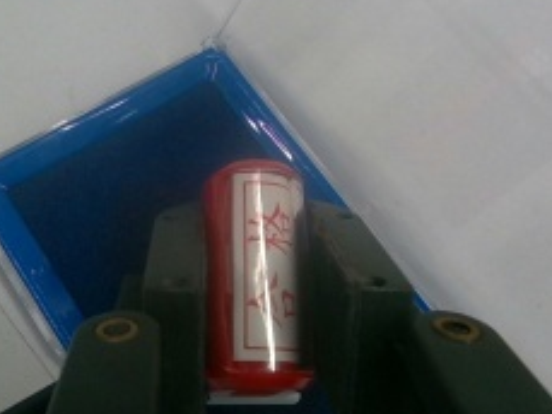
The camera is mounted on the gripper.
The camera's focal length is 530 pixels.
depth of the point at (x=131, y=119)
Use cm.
14.3 cm
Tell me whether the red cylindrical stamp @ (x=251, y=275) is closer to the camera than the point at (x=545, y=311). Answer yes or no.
Yes
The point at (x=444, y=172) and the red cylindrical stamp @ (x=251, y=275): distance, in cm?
11.1 cm
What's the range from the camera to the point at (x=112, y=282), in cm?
12.6 cm
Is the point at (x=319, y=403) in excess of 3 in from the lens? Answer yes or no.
Yes
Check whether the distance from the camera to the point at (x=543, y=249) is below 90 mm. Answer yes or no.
No
